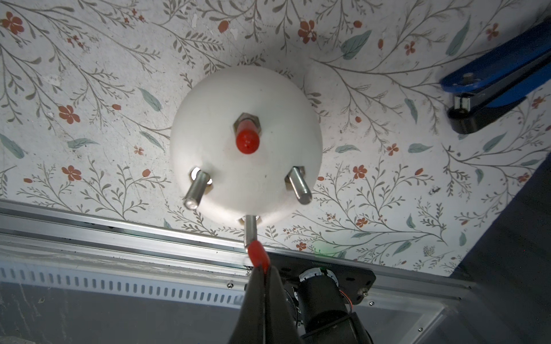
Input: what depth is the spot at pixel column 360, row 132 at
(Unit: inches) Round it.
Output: 9 in.
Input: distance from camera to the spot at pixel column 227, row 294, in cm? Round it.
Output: 31 cm.
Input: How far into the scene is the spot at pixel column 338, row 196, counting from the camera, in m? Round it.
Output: 0.26 m.
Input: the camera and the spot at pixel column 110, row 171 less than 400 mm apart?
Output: Yes.
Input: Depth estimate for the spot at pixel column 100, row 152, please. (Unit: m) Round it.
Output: 0.21 m.
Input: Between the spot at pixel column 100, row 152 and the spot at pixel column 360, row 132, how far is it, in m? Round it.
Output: 0.29 m.
